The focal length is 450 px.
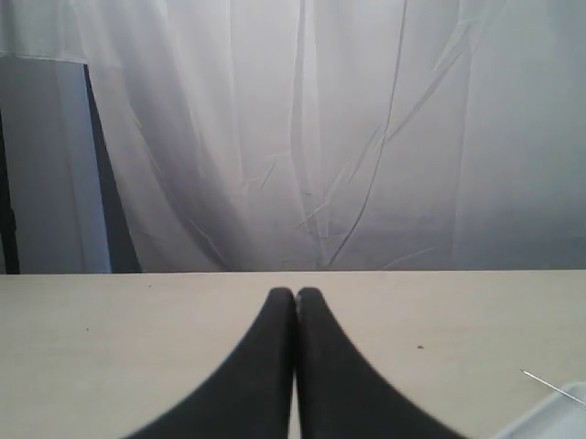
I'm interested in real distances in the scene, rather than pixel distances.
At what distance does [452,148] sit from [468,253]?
8.63 inches

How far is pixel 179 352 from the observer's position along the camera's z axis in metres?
0.529

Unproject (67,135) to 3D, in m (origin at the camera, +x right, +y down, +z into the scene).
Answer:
(-0.453, -0.127, 0.917)

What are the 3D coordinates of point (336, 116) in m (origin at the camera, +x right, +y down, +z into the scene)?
(0.082, -0.150, 0.821)

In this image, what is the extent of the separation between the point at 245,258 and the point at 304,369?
2.801ft

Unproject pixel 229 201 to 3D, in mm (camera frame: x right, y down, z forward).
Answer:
(-123, 5, 884)

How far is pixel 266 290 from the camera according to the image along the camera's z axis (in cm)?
67.8

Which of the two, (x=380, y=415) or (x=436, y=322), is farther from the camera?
(x=436, y=322)

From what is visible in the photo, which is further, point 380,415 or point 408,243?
point 408,243

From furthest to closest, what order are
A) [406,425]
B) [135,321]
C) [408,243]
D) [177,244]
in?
1. [177,244]
2. [408,243]
3. [135,321]
4. [406,425]

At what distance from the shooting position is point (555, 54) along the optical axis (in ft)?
2.568

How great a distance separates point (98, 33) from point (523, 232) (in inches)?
34.76

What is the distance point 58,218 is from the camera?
39.03 inches

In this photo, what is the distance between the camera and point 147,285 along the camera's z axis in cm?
68.6

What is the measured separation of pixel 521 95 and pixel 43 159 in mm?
934

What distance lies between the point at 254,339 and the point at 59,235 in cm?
104.7

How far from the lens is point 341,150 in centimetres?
84.0

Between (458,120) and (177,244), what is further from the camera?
(177,244)

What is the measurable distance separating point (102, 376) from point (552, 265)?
32.94 inches

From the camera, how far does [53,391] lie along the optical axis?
1.529ft

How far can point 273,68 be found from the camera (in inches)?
31.45

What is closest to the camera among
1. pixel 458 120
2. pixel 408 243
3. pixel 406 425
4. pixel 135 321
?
pixel 406 425

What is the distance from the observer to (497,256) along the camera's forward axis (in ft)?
2.962
